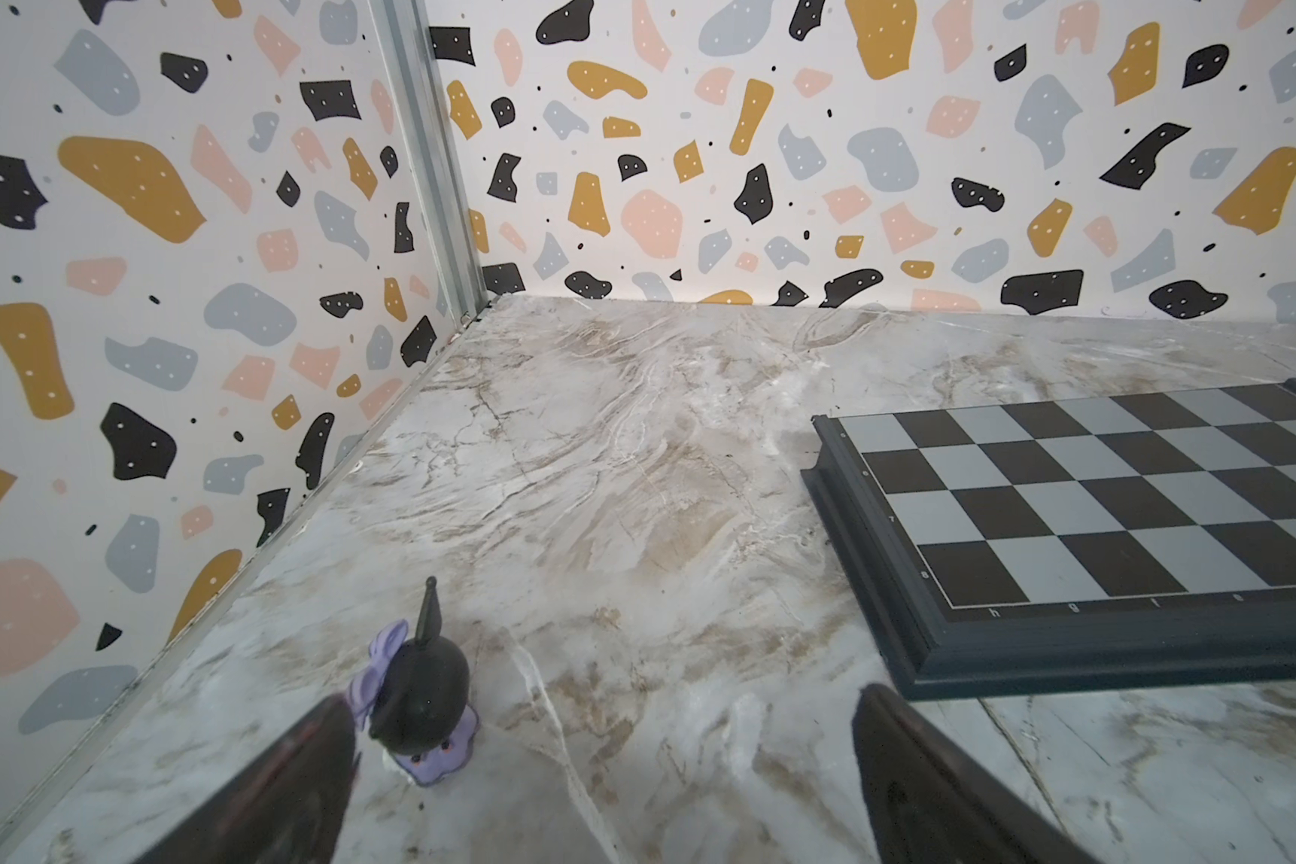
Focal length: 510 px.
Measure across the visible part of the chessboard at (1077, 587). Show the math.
Physical size ≈ 13.3 cm
Endpoints: (1066, 400), (1083, 689)
Size in pixels = √((1083 − 1066)² + (689 − 400)²) = 289 px
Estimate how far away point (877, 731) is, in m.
0.085
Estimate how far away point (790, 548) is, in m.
0.250
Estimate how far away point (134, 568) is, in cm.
27.0
